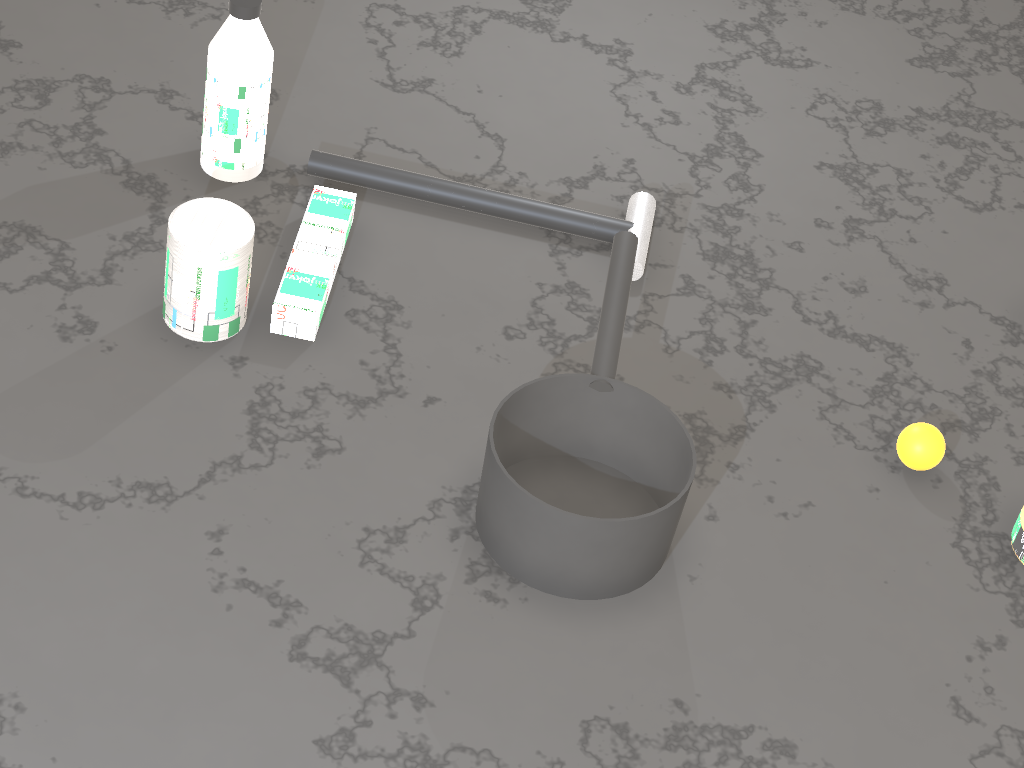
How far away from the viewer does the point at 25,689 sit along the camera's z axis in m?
1.570

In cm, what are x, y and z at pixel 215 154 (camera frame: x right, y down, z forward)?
(-28.3, -21.9, 203.4)

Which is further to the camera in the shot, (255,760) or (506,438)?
(506,438)

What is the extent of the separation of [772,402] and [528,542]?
0.348m

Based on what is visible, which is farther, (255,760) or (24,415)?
(24,415)

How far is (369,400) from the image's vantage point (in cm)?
185.6

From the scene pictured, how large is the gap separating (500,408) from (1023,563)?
0.476 m

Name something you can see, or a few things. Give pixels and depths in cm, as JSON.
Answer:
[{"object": "ball", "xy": [920, 446], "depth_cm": 187.2}, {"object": "bottle", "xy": [237, 96], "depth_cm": 198.4}]

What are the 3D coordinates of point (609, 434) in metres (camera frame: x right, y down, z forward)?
(0.083, 0.043, 1.816)

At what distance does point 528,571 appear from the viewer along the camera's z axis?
5.625 ft

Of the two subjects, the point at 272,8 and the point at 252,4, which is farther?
the point at 272,8

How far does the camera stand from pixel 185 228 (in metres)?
1.816

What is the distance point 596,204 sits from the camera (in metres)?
2.117

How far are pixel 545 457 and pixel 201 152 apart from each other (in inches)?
19.24

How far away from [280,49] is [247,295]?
446 mm

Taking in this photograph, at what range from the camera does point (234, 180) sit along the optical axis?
80.72 inches

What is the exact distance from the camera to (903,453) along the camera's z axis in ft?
6.174

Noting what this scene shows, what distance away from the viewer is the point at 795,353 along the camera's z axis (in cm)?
199.4
